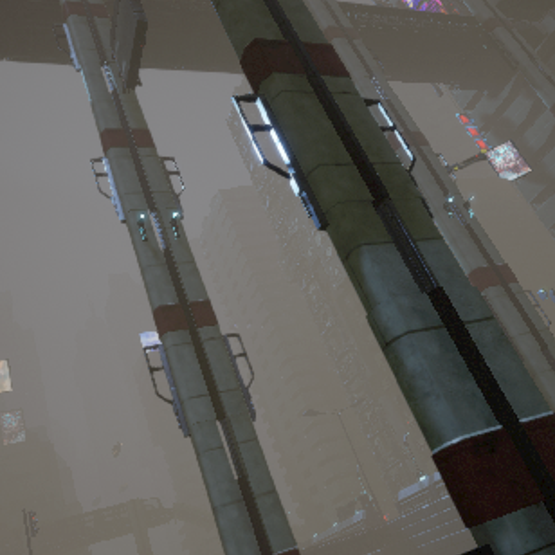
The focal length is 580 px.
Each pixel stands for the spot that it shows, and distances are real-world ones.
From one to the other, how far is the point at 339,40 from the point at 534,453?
31840 mm

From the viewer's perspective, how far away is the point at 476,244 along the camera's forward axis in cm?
2891

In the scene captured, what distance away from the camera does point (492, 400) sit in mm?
8931

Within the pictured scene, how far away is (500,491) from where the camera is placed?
8.03 meters

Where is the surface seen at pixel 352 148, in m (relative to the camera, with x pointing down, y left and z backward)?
(-2.42, -1.37, -11.40)

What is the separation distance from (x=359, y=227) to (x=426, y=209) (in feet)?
5.66

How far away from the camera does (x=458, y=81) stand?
170ft

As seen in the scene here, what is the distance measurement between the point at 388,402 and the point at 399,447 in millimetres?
5923

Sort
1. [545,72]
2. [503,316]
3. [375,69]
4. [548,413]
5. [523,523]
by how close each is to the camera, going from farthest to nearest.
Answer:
[545,72], [375,69], [503,316], [548,413], [523,523]

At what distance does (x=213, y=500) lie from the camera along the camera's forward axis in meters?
17.1

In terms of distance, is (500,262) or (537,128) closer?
(500,262)

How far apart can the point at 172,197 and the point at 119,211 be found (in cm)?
228

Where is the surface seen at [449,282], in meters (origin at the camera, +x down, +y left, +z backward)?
(0.12, -2.93, -10.32)

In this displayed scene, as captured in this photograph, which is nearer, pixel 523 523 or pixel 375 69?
pixel 523 523

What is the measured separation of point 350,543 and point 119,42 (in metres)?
47.2

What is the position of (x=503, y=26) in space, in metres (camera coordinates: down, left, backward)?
(-18.14, -16.24, -45.17)

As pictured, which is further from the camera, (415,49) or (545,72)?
(415,49)

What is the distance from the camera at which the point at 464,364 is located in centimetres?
922

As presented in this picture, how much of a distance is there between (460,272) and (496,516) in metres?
4.25

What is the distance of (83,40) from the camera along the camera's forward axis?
27.4m

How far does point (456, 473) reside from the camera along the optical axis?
828 cm

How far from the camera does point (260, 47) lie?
12.4 meters

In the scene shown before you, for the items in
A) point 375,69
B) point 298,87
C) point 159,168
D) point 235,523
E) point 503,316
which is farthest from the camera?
point 375,69
